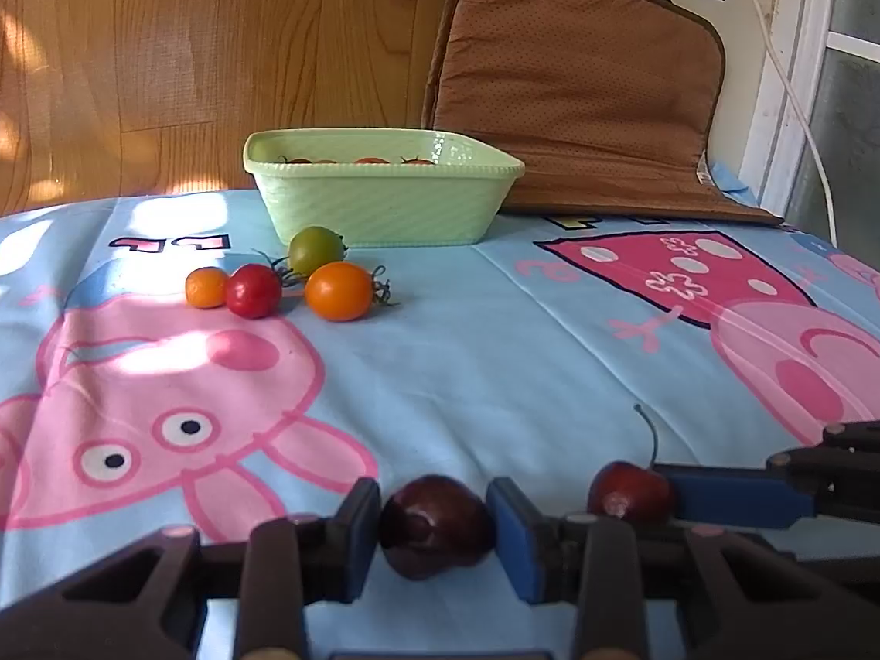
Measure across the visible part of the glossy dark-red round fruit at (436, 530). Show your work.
True size ≈ 2.4 cm
Edge pixels: (421, 477), (447, 569)
Size in the image = sqrt((447 - 421)^2 + (569 - 477)^2) = 96 px
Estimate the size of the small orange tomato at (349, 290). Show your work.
True size ≈ 3.1 cm
Edge pixels: (305, 290), (375, 290)
Size in the image = 375 - 305 = 70 px
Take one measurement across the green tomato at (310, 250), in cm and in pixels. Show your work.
True size ≈ 2.9 cm
Edge pixels: (288, 262), (338, 235)
Size in the image = sqrt((338 - 288)^2 + (262 - 235)^2) = 57 px
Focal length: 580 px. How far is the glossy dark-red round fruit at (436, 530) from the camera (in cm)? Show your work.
Depth = focal length * true size / size in the image = 580 * 2.4 / 96 = 14.5 cm
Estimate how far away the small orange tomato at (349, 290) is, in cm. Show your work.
Depth = focal length * true size / size in the image = 580 * 3.1 / 70 = 25.7 cm
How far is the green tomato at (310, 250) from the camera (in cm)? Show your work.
Depth = focal length * true size / size in the image = 580 * 2.9 / 57 = 29.5 cm
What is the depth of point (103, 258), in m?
0.297
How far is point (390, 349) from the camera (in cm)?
24.4
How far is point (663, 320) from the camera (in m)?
0.296
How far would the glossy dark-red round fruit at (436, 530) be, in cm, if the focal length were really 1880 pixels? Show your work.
Depth = focal length * true size / size in the image = 1880 * 2.4 / 96 = 47.0 cm
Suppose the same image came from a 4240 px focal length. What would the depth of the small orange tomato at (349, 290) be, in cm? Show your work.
Depth = focal length * true size / size in the image = 4240 * 3.1 / 70 = 187.8 cm
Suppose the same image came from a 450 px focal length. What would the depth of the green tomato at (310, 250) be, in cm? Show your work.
Depth = focal length * true size / size in the image = 450 * 2.9 / 57 = 22.9 cm
